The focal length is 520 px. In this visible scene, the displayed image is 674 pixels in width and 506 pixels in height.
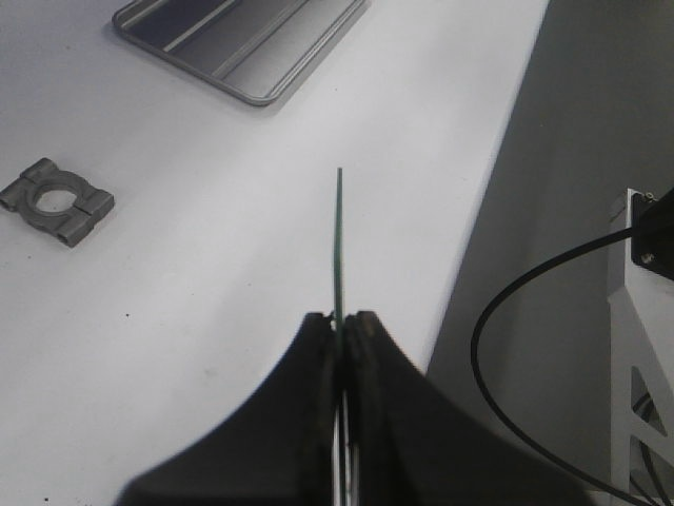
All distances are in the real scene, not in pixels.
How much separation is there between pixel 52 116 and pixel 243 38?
17.6cm

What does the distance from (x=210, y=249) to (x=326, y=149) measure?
13.3 cm

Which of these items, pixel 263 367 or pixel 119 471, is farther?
pixel 263 367

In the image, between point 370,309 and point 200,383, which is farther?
point 370,309

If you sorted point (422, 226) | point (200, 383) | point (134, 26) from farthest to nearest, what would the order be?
point (134, 26), point (422, 226), point (200, 383)

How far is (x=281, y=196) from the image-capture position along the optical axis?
0.37m

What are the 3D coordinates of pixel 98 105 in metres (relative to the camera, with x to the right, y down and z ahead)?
(-0.167, -0.088, 0.366)

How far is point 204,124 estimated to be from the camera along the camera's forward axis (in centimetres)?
38.6

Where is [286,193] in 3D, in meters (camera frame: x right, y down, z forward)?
(-0.036, -0.027, 0.372)

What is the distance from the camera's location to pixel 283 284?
32.8 centimetres

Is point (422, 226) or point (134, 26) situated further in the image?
point (134, 26)

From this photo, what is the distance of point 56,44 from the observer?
386mm

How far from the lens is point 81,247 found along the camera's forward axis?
303 millimetres

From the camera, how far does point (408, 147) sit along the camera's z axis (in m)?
0.43

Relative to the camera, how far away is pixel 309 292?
33.0cm

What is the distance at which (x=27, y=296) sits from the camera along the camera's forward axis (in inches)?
10.97

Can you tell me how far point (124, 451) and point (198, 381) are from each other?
47mm

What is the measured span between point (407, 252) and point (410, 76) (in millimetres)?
205

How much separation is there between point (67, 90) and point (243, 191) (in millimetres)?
142

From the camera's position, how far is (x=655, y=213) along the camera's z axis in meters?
0.40

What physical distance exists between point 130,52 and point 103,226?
0.16 metres

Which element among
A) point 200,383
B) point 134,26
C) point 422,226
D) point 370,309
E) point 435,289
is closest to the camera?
point 200,383

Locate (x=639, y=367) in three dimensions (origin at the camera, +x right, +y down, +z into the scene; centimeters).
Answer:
(22.5, 10.1, 39.0)
